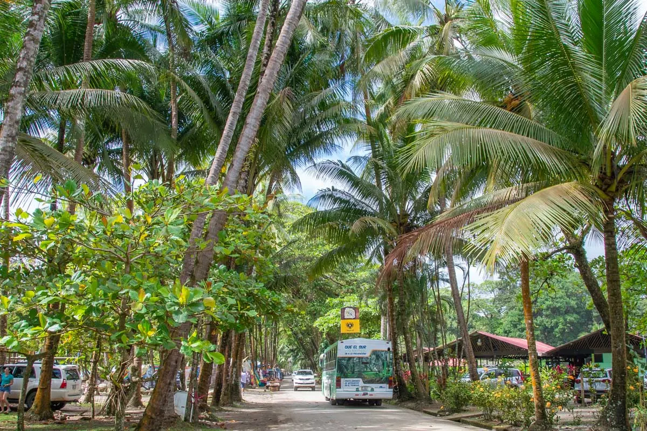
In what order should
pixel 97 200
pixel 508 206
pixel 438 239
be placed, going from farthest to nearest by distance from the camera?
1. pixel 438 239
2. pixel 508 206
3. pixel 97 200

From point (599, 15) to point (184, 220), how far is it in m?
7.29

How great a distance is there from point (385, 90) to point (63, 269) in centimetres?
1636

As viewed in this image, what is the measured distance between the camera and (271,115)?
13586mm

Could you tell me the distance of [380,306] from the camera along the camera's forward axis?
30047 millimetres

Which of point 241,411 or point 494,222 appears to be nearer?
point 494,222

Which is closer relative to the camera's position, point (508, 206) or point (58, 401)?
point (508, 206)

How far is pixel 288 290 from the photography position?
23031 millimetres

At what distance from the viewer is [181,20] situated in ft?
48.6

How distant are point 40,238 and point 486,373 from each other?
22.0 meters

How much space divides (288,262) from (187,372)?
16819 millimetres

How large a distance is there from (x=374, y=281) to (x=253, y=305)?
23.1m

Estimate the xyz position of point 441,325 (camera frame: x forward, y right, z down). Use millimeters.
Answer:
(23453, 5208, 4853)

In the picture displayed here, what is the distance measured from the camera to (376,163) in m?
19.9

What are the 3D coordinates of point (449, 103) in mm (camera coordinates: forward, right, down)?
(10547, 2502, -2225)

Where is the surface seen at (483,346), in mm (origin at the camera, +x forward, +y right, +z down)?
(27266, 8179, 6717)

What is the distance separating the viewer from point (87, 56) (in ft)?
41.2

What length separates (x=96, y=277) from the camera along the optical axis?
6766 millimetres

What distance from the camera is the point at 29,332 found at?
5383 millimetres

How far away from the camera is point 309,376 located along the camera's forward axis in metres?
41.0

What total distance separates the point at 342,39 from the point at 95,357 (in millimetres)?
15070

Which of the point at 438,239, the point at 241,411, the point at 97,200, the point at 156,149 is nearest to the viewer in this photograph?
the point at 97,200

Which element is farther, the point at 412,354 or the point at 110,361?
the point at 412,354
